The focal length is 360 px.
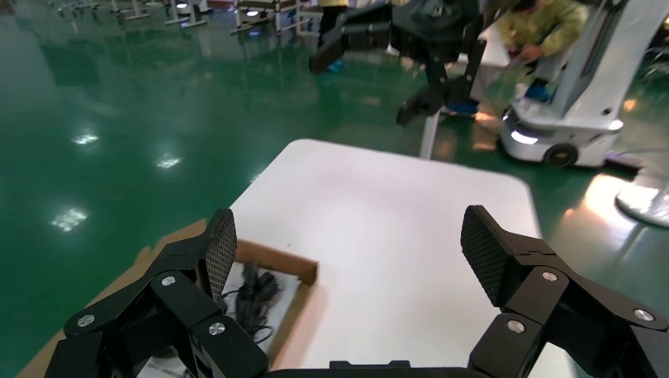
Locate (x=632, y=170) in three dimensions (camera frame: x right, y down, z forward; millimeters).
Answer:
(1665, -104, 2016)

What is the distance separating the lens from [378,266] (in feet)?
1.974

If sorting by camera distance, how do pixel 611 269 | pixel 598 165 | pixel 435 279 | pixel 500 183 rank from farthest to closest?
pixel 598 165 → pixel 611 269 → pixel 500 183 → pixel 435 279

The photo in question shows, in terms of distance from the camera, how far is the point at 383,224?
0.689 meters

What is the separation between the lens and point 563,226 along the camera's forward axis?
1.678 meters

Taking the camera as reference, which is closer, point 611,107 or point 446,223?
point 446,223

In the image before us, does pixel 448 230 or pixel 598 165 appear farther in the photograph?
pixel 598 165

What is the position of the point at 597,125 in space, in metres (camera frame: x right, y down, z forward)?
(1.367, -0.333, 1.877)

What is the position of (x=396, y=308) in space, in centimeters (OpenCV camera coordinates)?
(9.1, 17.8, 53.2)

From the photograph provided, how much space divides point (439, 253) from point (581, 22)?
76.72 inches

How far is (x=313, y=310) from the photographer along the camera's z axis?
528mm

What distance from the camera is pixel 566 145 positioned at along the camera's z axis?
1.965 m

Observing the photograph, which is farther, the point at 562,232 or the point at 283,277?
the point at 562,232

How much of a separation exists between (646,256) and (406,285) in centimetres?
153.7

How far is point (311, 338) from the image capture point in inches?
19.32

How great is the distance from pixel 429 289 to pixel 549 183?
175.6 cm

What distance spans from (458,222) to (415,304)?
0.726 ft

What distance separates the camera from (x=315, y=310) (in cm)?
52.8

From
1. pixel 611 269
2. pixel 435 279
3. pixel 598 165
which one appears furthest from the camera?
pixel 598 165

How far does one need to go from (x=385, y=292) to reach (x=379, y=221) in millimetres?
170

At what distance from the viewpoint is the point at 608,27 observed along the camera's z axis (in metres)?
1.678

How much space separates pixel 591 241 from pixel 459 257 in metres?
1.351

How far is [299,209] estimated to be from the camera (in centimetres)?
72.6
